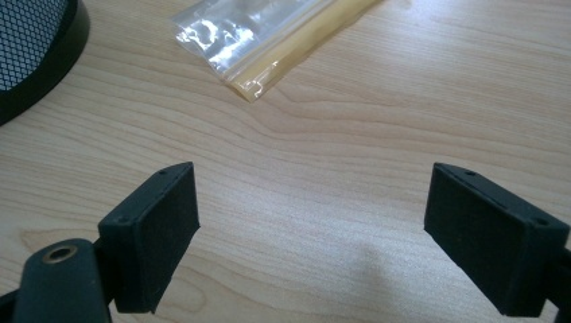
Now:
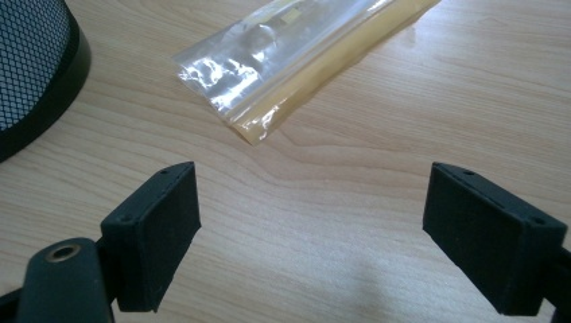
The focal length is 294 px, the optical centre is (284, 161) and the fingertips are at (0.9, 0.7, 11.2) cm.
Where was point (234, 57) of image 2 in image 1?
[231, 18]
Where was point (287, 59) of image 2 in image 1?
[283, 20]
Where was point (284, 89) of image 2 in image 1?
[280, 49]
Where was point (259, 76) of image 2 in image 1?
[255, 36]
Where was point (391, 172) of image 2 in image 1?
[384, 125]
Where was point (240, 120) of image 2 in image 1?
[237, 79]
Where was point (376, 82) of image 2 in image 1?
[371, 42]
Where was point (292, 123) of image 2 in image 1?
[288, 81]
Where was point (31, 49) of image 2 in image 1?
[30, 12]
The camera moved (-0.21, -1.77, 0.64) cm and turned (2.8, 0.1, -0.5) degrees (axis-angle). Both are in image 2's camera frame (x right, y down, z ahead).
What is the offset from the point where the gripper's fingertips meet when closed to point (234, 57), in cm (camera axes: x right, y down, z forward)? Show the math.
Same point in image 1: (231, 18)
Lens distortion: small
With the camera's turn undone = (231, 18) rotated by (-2.8, -0.1, 0.5) degrees = (233, 35)
Shift in y = 35 - 57 = -22 px
Pixels from centre = 35 - 161 = -126 px
Depth = (focal length · move down - pixels from centre · move ahead) / shift = (294 · (-1.77) - (-126) · 0.64) / (-22) = (-520.38 - (-80.64)) / (-22) = -439.74 / (-22) = 20.0 cm
Right of the camera = (x - centre x) · depth / focal length = (234 - 284) · 20.0 / 294 = -3.4 cm
Down from the camera = (y - centre y) · depth / focal length = (57 - 161) · 20.0 / 294 = -7.1 cm
From the fingertips = (right, down, depth) - fingertips = (-3.4, -7.1, 20.0) - (0.9, 0.7, 11.2) = (-4.3, -7.8, 8.8) cm
Between the fingers? no
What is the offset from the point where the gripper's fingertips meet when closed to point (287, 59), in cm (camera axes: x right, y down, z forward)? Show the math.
Same point in image 1: (283, 20)
Lens distortion: small
With the camera's turn undone = (283, 20) rotated by (-2.8, -0.1, 0.5) degrees = (284, 37)
Shift in y = 37 - 59 = -22 px
Pixels from centre = 37 - 161 = -124 px
Depth = (focal length · move down - pixels from centre · move ahead) / shift = (294 · (-1.77) - (-124) · 0.64) / (-22) = (-520.38 - (-79.36)) / (-22) = -441.02 / (-22) = 20.0 cm
Right of the camera = (x - centre x) · depth / focal length = (287 - 284) · 20.0 / 294 = 0.2 cm
Down from the camera = (y - centre y) · depth / focal length = (59 - 161) · 20.0 / 294 = -6.9 cm
From the fingertips = (right, down, depth) - fingertips = (0.2, -6.9, 20.0) - (0.9, 0.7, 11.2) = (-0.7, -7.6, 8.8) cm
Between the fingers? no
